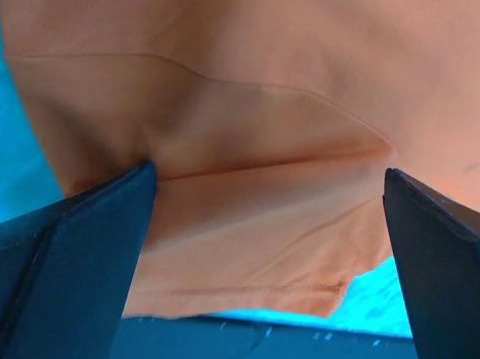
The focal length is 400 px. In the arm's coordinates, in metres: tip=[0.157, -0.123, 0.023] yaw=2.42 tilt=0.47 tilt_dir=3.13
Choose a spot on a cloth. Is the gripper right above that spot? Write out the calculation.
Cloth: pixel (286, 40)
Where the gripper would land: (256, 155)
Gap right in the picture ≈ 0.012 m
Gap up in the picture ≈ 0.047 m
Picture right, in the arm's axes = (cos(yaw), sin(yaw)) = (cos(2.42), sin(2.42)) = (-0.751, 0.661)
Picture up, in the arm's axes = (-sin(yaw), cos(yaw)) = (-0.661, -0.751)
Move = gap right · picture right + gap up · picture up = 0.012 · (-0.751, 0.661) + 0.047 · (-0.661, -0.751) = (-0.040, -0.027) m
Goal = tip + move = (0.157, -0.123) + (-0.040, -0.027) = (0.117, -0.150) m
Distance to move = √((-0.040)² + (-0.027)²) = 0.048 m
Lined up (within 0.02 m)? 0.048 ≥ 0.02, so no
